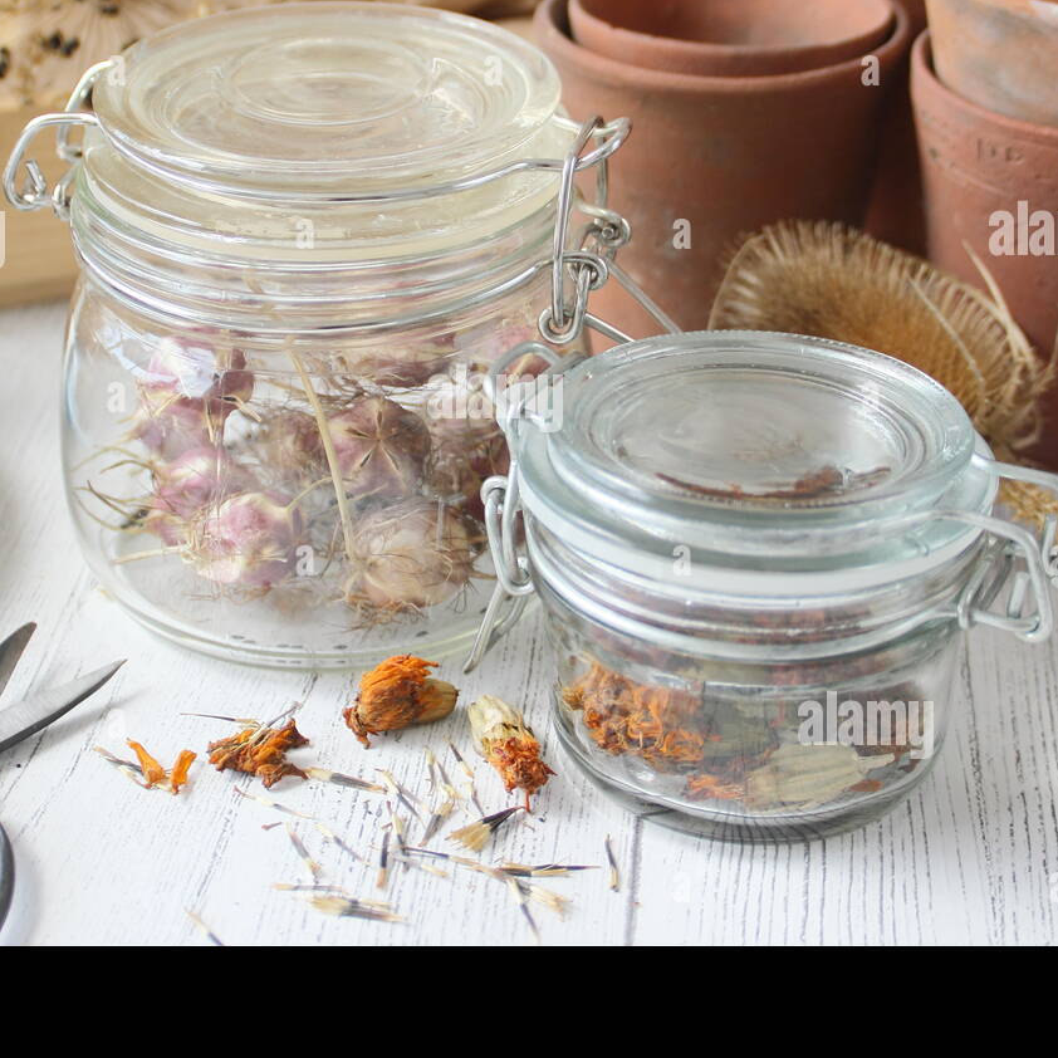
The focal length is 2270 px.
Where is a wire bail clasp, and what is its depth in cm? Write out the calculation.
Pixel: (60, 145)
Opposite edges: (19, 209), (109, 58)
Size in pixels = √((109 − 19)² + (209 − 58)²) = 176 px
Physical size ≈ 3.7 cm
Distance = focal length × physical size / size in pixels = 2270 × 3.7 / 176 = 47.7 cm
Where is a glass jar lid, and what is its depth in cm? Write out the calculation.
Pixel: (754, 455)
Opposite edges: (513, 440), (994, 480)
Size in pixels = √((994 − 513)² + (480 − 440)²) = 483 px
Physical size ≈ 8.9 cm
Distance = focal length × physical size / size in pixels = 2270 × 8.9 / 483 = 41.8 cm
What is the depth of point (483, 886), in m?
0.429
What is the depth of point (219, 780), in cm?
45.3
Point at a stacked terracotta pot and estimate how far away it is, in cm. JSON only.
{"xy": [724, 107], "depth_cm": 53.4}
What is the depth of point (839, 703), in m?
0.421
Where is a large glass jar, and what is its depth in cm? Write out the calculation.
Pixel: (310, 317)
Opposite edges: (243, 655), (375, 8)
Size in pixels = √((375 − 243)² + (655 − 8)²) = 660 px
Physical size ≈ 13.5 cm
Distance = focal length × physical size / size in pixels = 2270 × 13.5 / 660 = 46.4 cm
